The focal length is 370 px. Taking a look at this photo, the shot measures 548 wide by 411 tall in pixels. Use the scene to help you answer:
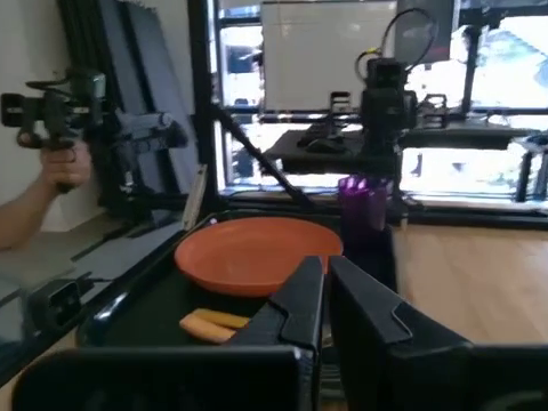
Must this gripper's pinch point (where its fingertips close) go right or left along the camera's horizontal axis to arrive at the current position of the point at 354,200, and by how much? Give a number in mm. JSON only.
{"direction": "right", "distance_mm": 125}

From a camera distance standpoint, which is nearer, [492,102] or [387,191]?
[387,191]

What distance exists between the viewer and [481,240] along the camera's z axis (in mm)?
661

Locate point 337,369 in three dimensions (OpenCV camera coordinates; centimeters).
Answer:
(6.3, 16.3, 36.7)

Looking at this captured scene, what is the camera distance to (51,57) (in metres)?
2.588

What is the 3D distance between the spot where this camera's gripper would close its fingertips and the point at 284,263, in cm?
48.3

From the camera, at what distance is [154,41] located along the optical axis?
297.9 centimetres

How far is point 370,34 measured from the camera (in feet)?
10.115

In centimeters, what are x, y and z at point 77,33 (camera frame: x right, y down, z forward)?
(-131.5, -114.9, 254.5)

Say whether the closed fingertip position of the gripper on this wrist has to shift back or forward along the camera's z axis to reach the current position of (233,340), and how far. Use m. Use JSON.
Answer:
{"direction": "back", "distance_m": 0.046}

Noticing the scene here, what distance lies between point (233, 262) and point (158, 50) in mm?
2896

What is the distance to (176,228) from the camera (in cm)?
76.2

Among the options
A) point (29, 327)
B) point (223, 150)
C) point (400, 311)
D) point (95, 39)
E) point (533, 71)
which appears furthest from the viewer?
point (533, 71)

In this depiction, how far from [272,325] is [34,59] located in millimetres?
3011

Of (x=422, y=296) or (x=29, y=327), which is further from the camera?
(x=422, y=296)

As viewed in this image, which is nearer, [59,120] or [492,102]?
[59,120]

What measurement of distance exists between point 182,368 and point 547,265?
691 millimetres

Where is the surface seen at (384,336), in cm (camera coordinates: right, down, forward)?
(1.8, 2.2, 6.1)

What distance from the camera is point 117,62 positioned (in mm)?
2625

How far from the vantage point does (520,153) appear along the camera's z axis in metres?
2.668

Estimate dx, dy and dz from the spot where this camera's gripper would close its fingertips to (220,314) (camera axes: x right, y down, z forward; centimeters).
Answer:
(-7.9, 11.3, 34.5)

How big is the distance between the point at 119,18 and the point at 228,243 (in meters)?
2.606

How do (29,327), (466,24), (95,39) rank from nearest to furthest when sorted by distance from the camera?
(29,327)
(466,24)
(95,39)

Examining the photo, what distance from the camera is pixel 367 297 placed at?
7.6 centimetres

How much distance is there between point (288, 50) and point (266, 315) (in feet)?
11.589

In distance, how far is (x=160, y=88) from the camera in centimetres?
305.8

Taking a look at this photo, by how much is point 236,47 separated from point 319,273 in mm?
3748
